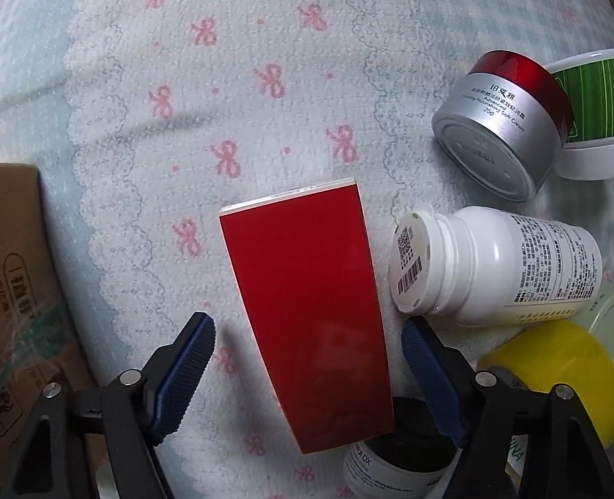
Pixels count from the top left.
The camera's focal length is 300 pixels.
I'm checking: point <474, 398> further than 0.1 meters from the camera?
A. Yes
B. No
B.
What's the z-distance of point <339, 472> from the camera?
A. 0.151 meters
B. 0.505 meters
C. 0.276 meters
A.
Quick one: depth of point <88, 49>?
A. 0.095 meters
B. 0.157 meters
A.
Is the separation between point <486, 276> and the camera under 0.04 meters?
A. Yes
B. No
B.
